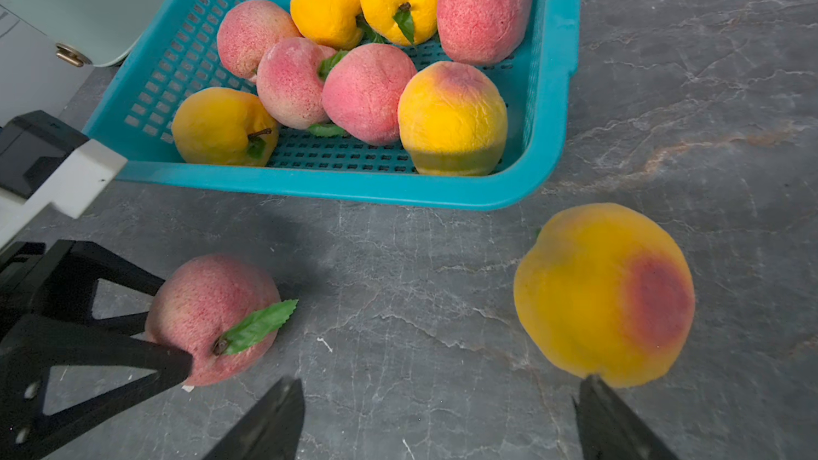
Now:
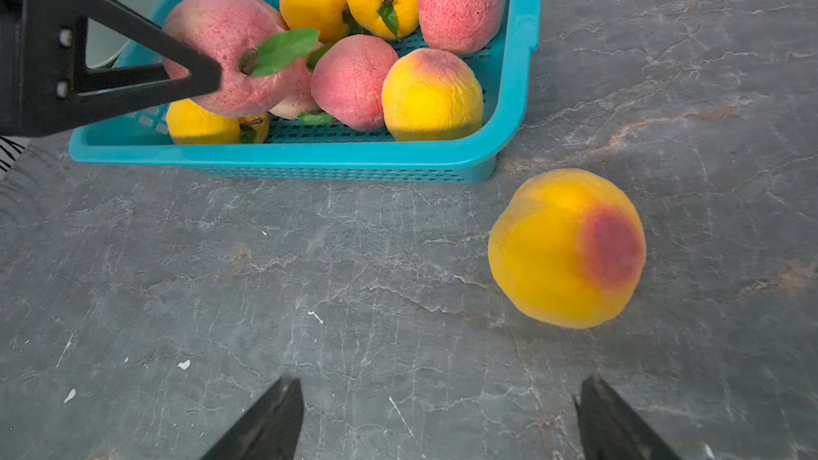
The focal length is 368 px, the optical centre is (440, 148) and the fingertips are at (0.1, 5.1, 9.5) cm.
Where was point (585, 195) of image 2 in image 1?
[628, 241]
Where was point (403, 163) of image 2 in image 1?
[424, 201]
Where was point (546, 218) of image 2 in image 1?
[584, 266]
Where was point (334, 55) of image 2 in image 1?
[348, 65]
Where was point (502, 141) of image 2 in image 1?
[536, 183]
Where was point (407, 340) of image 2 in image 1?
[422, 377]
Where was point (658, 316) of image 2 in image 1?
[702, 369]
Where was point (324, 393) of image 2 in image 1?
[333, 429]
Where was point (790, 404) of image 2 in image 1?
out of view
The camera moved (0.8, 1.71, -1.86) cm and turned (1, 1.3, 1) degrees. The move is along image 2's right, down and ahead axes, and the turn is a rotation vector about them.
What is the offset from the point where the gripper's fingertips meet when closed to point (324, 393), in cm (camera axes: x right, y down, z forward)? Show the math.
Match in image 1: (333, 429)
Lens distortion: small
Without the rotation = (333, 429) rotated by (-1, -1.3, -1) degrees = (327, 443)
Parallax in y = 443 - 393 = 50 px
Pixels from centre = 443 - 148 = 295 px
Depth = (focal length * move down - pixels from centre * move ahead) / parallax = (368 * 1.71 - 295 * (-1.86)) / 50 = (629.28 - (-548.7)) / 50 = 1177.98 / 50 = 23.6 cm
Right of the camera ~ -7.5 cm
Down from the camera ~ 14.7 cm
Offset = (right, down, depth) - fingertips = (-7.5, 14.7, 23.6) - (0.1, 5.1, 9.5) = (-7.6, 9.6, 14.1) cm
Between the fingers? no
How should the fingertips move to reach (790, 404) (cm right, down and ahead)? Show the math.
Match in image 1: out of view, so can't triangulate
Estimated depth ~ 17.3 cm
Right of the camera ~ 16.5 cm
Down from the camera ~ 11.3 cm
Offset = (right, down, depth) - fingertips = (16.5, 11.3, 17.3) - (0.1, 5.1, 9.5) = (16.4, 6.2, 7.8) cm
Between the fingers? no
